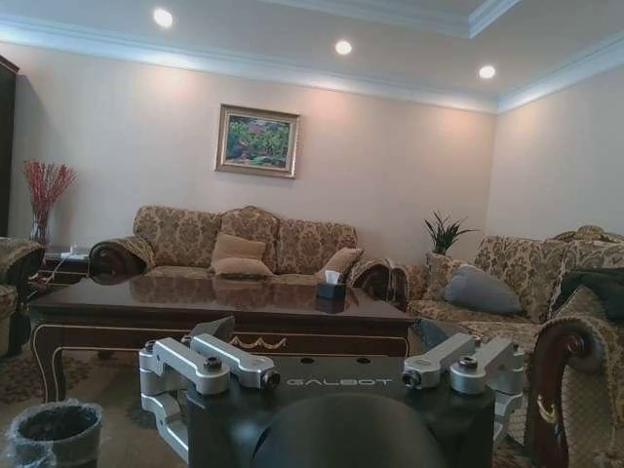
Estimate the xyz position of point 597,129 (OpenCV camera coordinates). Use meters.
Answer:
(2.300, -0.855, 2.997)

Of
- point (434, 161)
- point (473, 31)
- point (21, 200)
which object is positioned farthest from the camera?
point (434, 161)

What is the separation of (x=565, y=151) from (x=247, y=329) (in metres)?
3.17

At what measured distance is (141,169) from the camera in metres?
3.64

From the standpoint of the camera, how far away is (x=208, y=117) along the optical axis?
12.184ft

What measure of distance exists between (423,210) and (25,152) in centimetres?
391.4

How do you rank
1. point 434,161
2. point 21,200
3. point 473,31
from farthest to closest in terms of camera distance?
point 434,161
point 21,200
point 473,31

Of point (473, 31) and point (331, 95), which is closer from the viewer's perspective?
point (473, 31)

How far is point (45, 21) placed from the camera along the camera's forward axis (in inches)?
133.95

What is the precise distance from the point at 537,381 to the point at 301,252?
2.30 m

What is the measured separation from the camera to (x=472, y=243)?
4175 mm

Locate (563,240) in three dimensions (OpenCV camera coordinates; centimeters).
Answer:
(160.9, 2.2, 237.9)

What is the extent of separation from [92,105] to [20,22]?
903 mm

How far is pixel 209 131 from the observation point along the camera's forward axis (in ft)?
12.21

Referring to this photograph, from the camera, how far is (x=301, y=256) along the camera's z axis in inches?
140.32

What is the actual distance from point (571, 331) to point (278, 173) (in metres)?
2.92

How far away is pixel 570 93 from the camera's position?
3.29 metres

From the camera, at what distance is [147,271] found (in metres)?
2.94

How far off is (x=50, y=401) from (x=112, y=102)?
2.88m

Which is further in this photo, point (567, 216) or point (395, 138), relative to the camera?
point (395, 138)

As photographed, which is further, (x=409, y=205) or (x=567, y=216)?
(x=409, y=205)

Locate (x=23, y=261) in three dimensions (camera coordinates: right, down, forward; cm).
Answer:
(-162.9, 14.4, 217.5)

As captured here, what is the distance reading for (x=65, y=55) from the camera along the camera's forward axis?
3.48 meters
